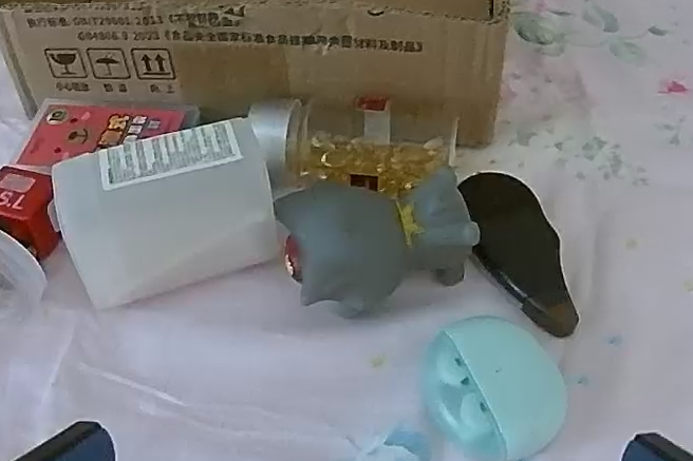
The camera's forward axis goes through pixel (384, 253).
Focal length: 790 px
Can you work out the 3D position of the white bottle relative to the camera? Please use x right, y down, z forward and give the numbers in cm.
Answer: (-7.7, -1.4, 29.2)
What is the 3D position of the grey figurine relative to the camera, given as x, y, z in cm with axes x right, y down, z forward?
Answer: (0.3, -0.2, 30.1)
